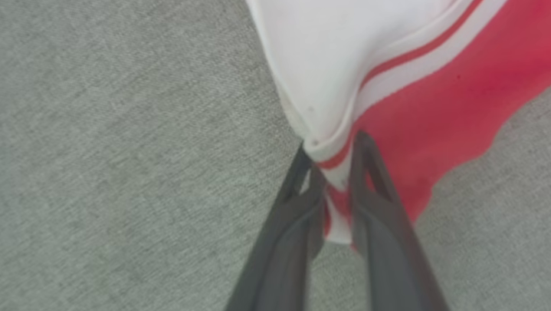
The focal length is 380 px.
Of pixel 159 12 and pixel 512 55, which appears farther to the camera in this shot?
pixel 159 12

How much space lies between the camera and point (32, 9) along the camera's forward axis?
0.524 ft

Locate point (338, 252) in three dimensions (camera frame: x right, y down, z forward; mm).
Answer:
(24, 37, 146)

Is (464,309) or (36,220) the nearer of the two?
(464,309)

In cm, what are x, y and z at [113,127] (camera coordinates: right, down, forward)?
(-6.0, -1.1, 15.6)

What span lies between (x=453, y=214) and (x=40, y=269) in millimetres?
163

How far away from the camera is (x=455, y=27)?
12.3cm

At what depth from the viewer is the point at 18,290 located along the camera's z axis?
6.76 inches

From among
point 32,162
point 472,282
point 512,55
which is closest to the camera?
point 512,55

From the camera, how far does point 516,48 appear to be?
12.2 cm

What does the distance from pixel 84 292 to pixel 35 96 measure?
0.079 meters

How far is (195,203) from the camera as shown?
152 millimetres

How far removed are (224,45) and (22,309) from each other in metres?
0.133

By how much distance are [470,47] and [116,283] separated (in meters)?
0.162

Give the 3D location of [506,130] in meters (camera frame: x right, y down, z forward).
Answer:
(0.089, -0.009, 0.131)

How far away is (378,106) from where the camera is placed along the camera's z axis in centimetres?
13.3

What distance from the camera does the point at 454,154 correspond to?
13.5cm

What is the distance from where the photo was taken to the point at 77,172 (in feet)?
0.526

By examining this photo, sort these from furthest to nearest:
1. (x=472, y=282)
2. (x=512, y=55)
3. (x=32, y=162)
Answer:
(x=32, y=162)
(x=472, y=282)
(x=512, y=55)

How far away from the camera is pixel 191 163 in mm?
151

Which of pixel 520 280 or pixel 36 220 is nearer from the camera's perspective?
pixel 520 280

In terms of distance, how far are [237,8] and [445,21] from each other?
7.8 cm

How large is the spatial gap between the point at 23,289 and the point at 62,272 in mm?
19
